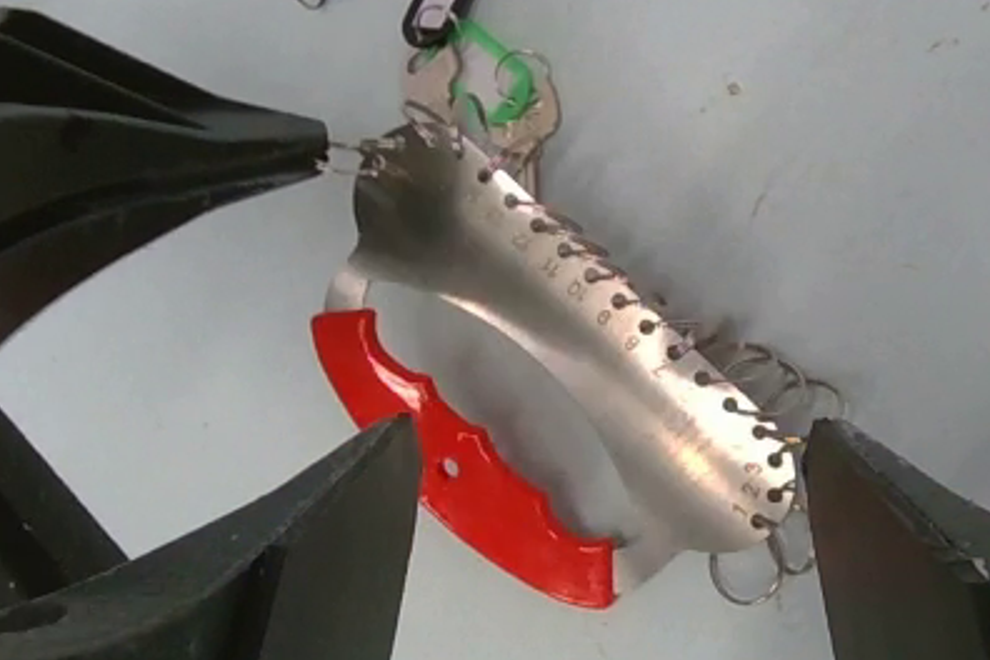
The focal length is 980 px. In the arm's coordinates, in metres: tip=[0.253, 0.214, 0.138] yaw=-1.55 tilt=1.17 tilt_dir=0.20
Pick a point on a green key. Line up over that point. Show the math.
Green key: at (488, 73)
Where the gripper would land: (783, 489)
Error right in the picture ≈ -0.094 m
Error up in the picture ≈ 0.139 m
Picture right, in the arm's axes = (cos(yaw), sin(yaw)) = (cos(-1.55), sin(-1.55)) = (0.021, -1.000)
Picture up, in the arm's axes = (-sin(yaw), cos(yaw)) = (1.000, 0.021)
Move = error right × picture right + error up × picture up = -0.094 × (0.021, -1.000) + 0.139 × (1.000, 0.021) = (0.137, 0.097) m
New position = tip + move = (0.253, 0.214) + (0.137, 0.097) = (0.390, 0.311) m
Length of the move = √(0.137² + 0.097²) = 0.168 m
Already lined up (within 0.02 m)? 0.168 ≥ 0.02, so no
